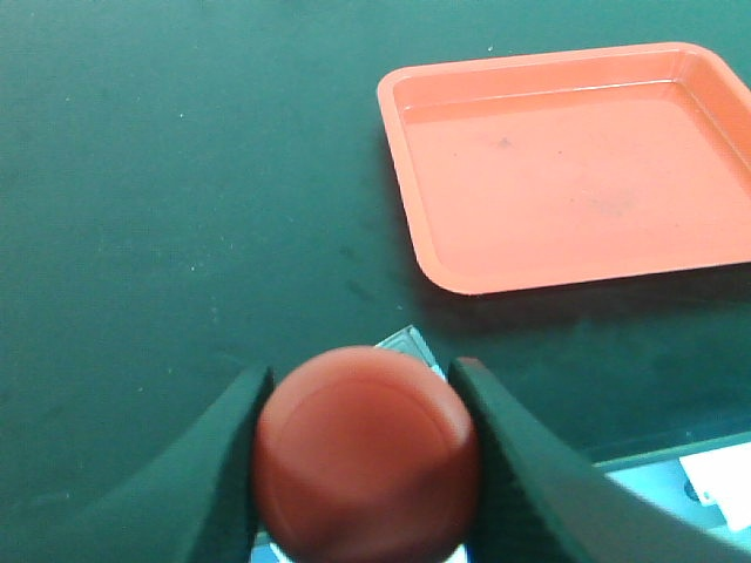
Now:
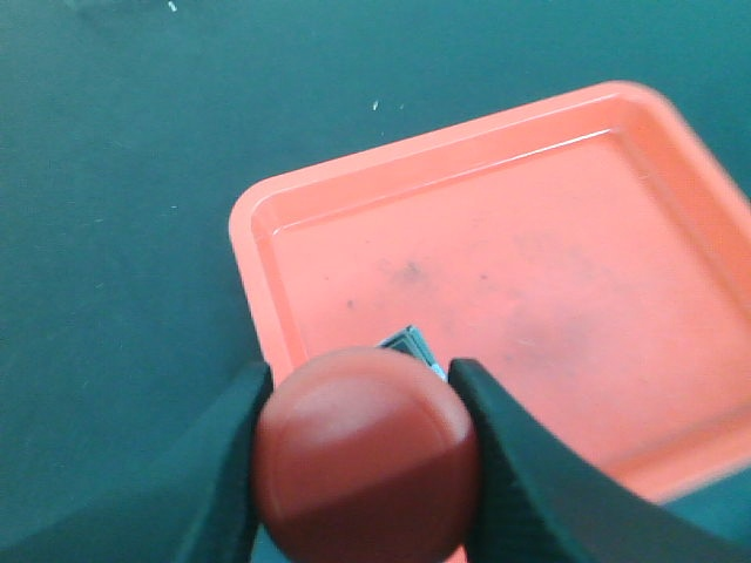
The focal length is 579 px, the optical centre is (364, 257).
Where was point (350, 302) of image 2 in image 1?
[456, 154]
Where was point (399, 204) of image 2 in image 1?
[501, 104]
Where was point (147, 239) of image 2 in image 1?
[313, 104]
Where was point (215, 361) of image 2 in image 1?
[353, 175]
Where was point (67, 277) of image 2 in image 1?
[256, 117]
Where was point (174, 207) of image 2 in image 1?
[334, 89]
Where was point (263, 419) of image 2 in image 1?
on the gripper
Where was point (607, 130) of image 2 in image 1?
[670, 80]
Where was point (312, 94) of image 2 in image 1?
[443, 38]
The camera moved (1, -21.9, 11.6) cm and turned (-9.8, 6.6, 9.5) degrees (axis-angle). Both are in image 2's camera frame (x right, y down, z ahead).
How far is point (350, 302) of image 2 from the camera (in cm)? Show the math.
In image 1: (456, 154)
Lens distortion: small
Corrected for the turn = (456, 154) rotated by (9.8, -6.6, -9.5) degrees = (364, 41)
Parallax in y = 41 - 302 = -261 px
Pixels from centre = 41 - 257 = -216 px
Depth = (focal length · move down - pixels from centre · move ahead) / parallax = (579 · (-21.9) - (-216) · 11.6) / (-261) = (-12680.1 - (-2505.6)) / (-261) = -10174.5 / (-261) = 39.0 cm
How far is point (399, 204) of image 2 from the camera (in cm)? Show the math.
In image 1: (501, 104)
Lens distortion: small
Corrected for the turn = (501, 104) rotated by (9.8, -6.6, -9.5) degrees = (402, -20)
Parallax in y = -20 - 204 = -224 px
Pixels from centre = -20 - 257 = -277 px
Depth = (focal length · move down - pixels from centre · move ahead) / parallax = (579 · (-21.9) - (-277) · 11.6) / (-224) = (-12680.1 - (-3213.2)) / (-224) = -9466.9 / (-224) = 42.3 cm
